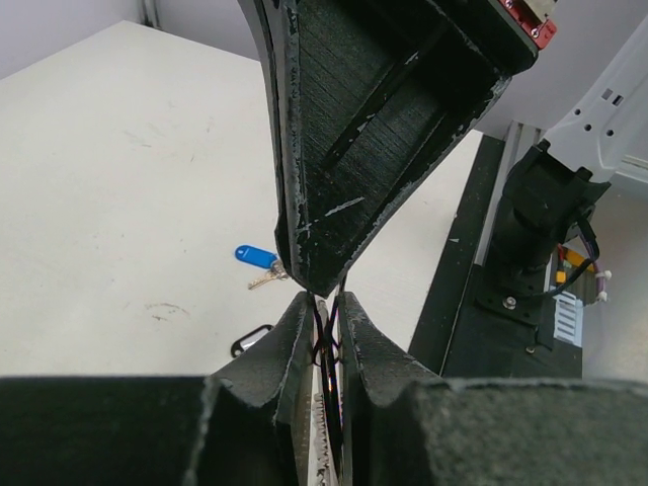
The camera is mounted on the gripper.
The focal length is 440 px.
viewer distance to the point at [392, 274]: 0.489 m
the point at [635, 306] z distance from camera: 0.491 m
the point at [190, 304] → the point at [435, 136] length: 0.366 m
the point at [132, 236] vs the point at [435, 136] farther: The point at [132, 236]
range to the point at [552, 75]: 0.660 m
